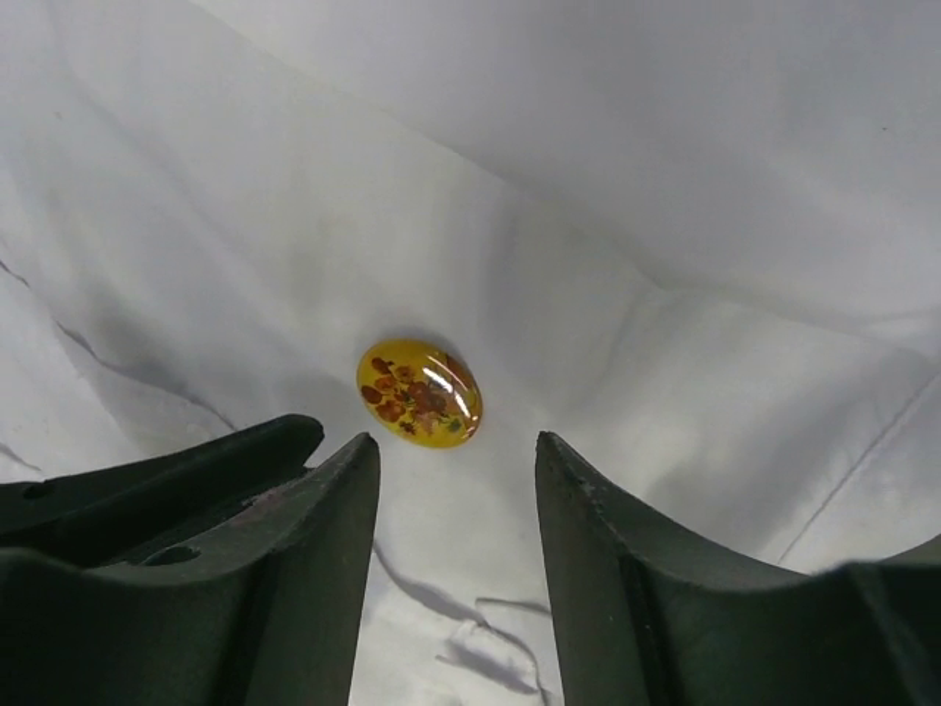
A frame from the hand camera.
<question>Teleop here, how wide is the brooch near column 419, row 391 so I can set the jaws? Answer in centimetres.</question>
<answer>4.3 centimetres or so.</answer>
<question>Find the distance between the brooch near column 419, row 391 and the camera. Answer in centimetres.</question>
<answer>Somewhere near 18.3 centimetres.</answer>
